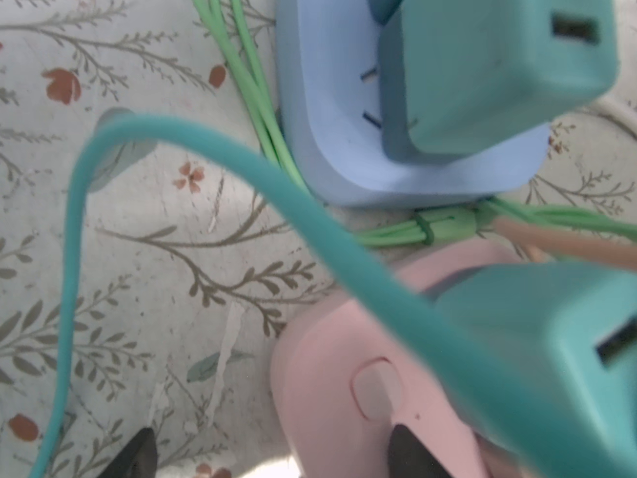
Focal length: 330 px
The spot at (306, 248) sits 13.0 cm from the camera.
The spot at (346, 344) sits 10.1 cm from the camera.
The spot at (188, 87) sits 11.8 cm from the camera.
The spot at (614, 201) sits 19.6 cm from the camera.
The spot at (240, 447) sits 11.3 cm from the camera.
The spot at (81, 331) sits 9.7 cm from the camera.
